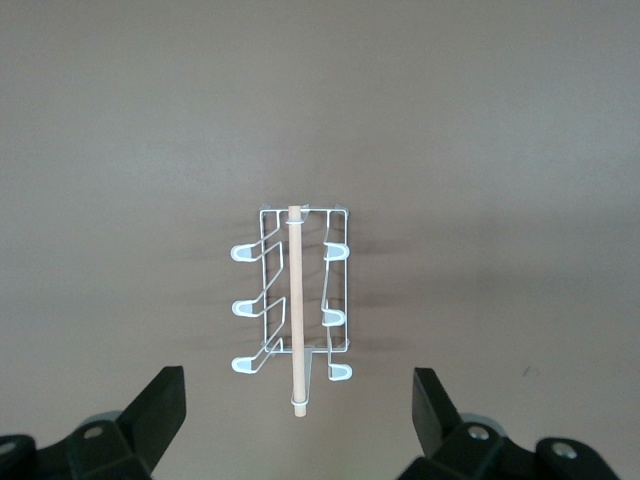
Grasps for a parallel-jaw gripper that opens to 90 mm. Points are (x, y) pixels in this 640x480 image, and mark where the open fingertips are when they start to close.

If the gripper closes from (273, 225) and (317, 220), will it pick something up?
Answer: No

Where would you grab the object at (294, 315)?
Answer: [[284, 309], [312, 308]]

